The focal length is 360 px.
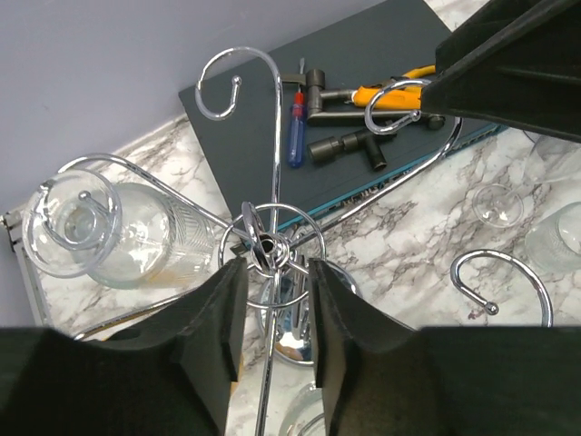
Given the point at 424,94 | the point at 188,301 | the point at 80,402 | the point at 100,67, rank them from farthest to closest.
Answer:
the point at 100,67 → the point at 424,94 → the point at 188,301 → the point at 80,402

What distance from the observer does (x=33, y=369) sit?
0.116ft

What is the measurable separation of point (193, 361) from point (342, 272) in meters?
0.428

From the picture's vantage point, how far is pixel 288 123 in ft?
1.749

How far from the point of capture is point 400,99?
509mm

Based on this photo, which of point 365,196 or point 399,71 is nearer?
point 365,196

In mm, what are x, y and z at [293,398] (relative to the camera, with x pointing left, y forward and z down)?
(0, 453, 225)

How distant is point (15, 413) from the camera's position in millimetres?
34

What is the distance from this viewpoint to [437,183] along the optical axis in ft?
1.740

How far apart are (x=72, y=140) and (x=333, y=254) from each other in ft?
1.453

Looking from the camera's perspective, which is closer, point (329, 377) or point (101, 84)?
point (329, 377)

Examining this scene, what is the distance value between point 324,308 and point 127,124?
587 mm

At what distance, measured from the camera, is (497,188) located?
0.519 metres

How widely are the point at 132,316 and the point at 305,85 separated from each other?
423 millimetres

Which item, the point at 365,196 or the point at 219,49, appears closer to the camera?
the point at 365,196

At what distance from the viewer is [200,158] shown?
0.584 meters

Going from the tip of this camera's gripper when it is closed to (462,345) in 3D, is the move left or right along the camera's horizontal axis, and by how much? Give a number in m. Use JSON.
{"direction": "right", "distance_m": 0.023}

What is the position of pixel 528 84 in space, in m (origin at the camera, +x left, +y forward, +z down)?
(-0.101, 0.151, -0.060)

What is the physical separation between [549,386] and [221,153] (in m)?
0.532

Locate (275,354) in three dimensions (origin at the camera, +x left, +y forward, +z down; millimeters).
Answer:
(24, 472, 176)

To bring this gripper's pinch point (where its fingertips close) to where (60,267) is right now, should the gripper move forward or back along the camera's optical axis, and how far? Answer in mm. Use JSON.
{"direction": "forward", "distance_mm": 30}

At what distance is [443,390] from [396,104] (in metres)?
0.525

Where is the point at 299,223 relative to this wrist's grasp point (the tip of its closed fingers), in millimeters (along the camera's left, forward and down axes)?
(-15, 355, -17)

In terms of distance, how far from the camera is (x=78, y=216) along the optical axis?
7.12 inches

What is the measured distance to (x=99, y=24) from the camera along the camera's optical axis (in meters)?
0.439

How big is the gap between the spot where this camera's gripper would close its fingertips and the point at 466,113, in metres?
0.118

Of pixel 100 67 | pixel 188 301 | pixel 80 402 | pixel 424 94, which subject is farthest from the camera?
pixel 100 67
